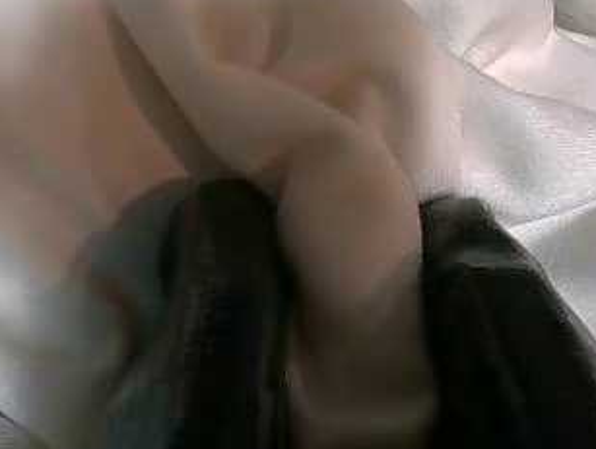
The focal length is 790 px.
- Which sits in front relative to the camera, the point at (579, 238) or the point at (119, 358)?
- the point at (119, 358)
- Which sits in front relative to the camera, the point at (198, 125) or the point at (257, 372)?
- the point at (257, 372)
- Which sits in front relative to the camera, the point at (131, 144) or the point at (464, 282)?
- the point at (464, 282)
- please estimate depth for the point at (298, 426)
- 2.8 inches
